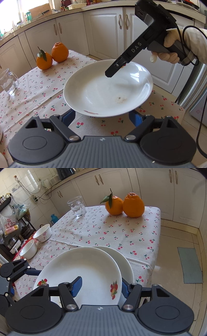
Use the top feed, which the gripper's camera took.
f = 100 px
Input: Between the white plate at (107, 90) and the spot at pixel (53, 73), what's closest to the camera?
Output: I'd say the white plate at (107, 90).
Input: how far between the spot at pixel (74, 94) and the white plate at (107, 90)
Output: Somewhere around 2.5 in.
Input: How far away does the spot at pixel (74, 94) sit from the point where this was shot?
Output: 6.7 in.
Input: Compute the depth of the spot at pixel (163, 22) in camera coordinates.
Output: I'd estimate 4.6 in.
